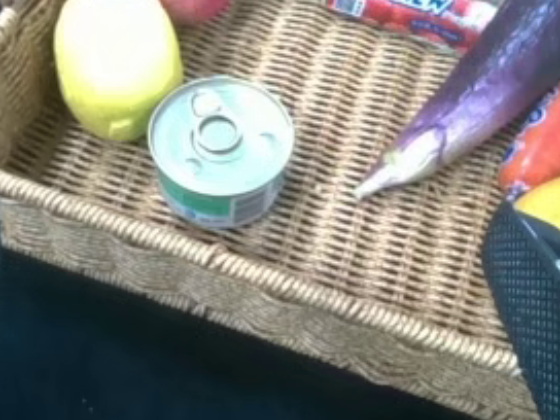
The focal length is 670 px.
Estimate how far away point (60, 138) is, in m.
0.352
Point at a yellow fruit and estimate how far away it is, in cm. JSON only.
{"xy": [116, 40], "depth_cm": 31.1}
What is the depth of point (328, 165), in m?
0.350
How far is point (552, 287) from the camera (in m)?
0.104
